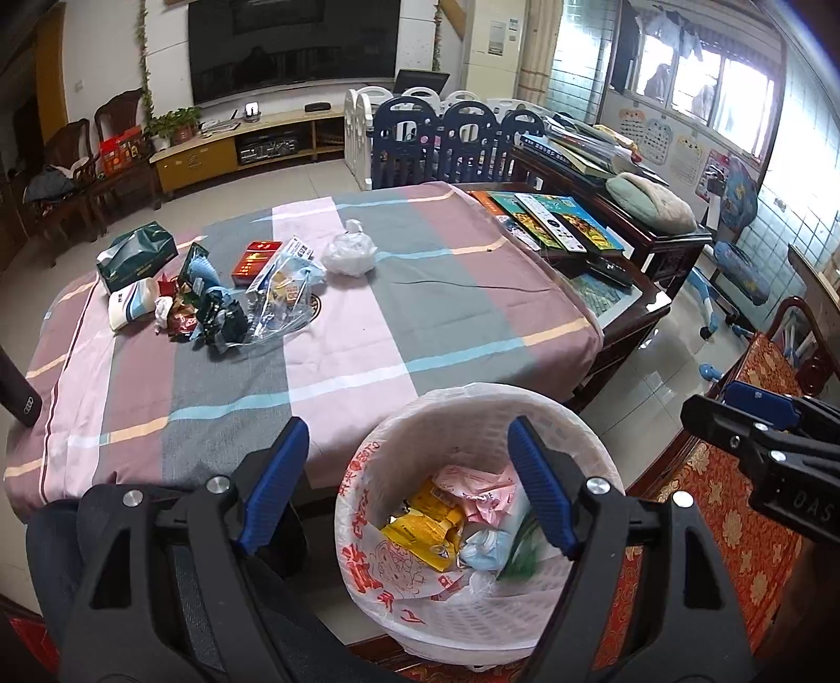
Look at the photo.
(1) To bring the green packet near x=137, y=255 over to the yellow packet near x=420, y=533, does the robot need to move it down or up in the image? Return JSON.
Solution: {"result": "down"}
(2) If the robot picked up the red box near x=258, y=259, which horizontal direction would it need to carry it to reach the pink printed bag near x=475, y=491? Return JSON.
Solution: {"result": "right"}
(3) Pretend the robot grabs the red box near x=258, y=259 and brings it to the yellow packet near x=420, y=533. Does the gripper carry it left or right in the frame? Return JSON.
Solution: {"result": "right"}
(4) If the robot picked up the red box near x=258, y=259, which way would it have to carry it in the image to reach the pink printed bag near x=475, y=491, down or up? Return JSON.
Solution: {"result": "down"}
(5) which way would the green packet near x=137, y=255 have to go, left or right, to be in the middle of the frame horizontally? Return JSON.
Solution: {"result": "right"}
